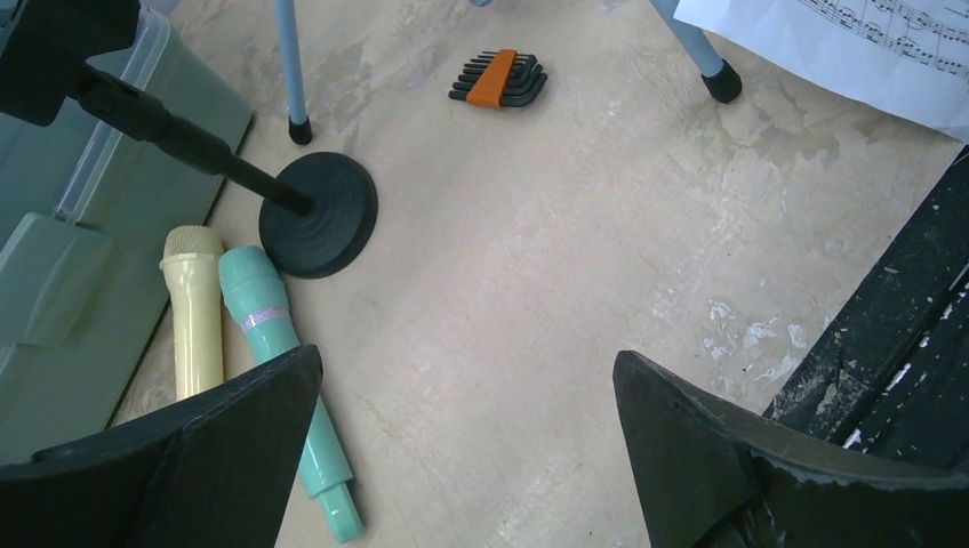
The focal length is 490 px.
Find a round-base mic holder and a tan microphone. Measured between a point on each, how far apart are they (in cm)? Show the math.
Round-base mic holder: pixel (320, 212), depth ~ 39.8 cm
Tan microphone: pixel (195, 309), depth ~ 39.6 cm
Gap in the image plane ~ 12.8 cm
Depth gap = 39.8 - 39.6 = 0.2 cm
Total distance = sqrt(gap in the image plane**2 + depth gap**2) = sqrt(12.8**2 + 0.2**2) = 12.8 cm
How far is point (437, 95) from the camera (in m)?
0.41
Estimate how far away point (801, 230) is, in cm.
30.3
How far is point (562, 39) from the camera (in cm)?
38.7
